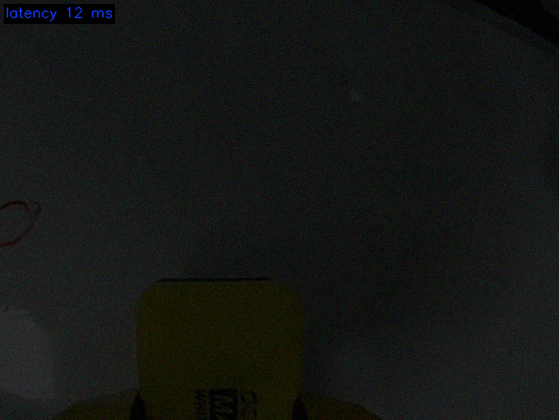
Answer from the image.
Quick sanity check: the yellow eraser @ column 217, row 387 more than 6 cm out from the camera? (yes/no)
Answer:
Yes.
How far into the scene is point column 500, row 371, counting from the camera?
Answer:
18.6 cm.
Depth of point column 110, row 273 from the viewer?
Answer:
13.8 cm.
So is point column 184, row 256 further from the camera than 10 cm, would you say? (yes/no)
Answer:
Yes.
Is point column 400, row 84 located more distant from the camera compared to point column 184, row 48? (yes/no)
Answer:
Yes.
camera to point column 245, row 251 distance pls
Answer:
15.3 cm.
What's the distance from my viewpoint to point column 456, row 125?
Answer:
18.7 cm.
